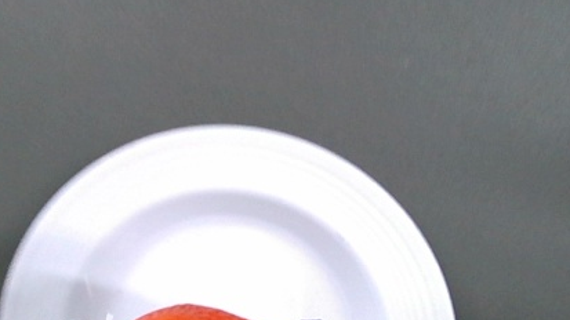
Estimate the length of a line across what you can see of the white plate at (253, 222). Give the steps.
Physical size: about 20.3 cm
Edges: (21, 243), (441, 278)
Size in the image = sqrt((441 - 21)^2 + (278 - 243)^2) = 421 px
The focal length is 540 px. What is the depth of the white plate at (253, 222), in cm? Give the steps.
Distance from the camera = focal length * physical size / size in the image = 540 * 20.3 / 421 = 26.0 cm
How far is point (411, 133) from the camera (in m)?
0.280
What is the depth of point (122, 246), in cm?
27.1
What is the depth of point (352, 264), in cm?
26.4
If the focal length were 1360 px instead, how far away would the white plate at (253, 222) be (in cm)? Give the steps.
Distance from the camera = focal length * physical size / size in the image = 1360 * 20.3 / 421 = 65.6 cm
